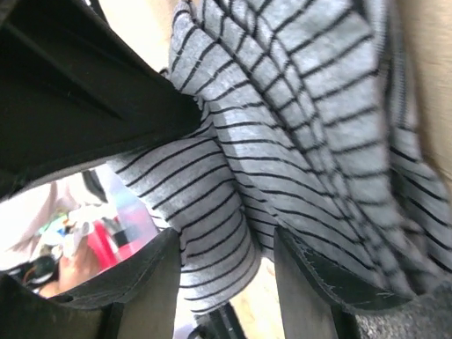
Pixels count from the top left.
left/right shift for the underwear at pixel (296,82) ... right: 0.018 meters
